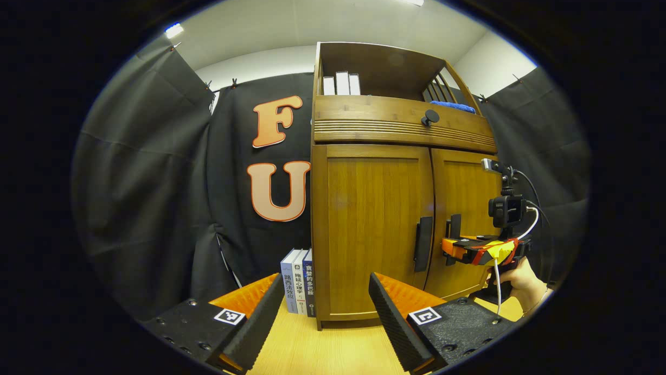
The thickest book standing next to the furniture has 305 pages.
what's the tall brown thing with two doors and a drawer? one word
Cabinet

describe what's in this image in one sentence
A fisheye view from a gripper with orange and black fingers shows a wooden cabinet with dark handles, some books beside it, large letters on a black curtain, and a hand holding another device on the right.

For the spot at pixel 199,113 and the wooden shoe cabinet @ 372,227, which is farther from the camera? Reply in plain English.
The more distant is the spot at pixel 199,113.

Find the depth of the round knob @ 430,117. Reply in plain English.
I'd estimate 33.1cm.

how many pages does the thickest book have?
305 pages

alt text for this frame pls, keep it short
Gripper facing a wooden cabinet

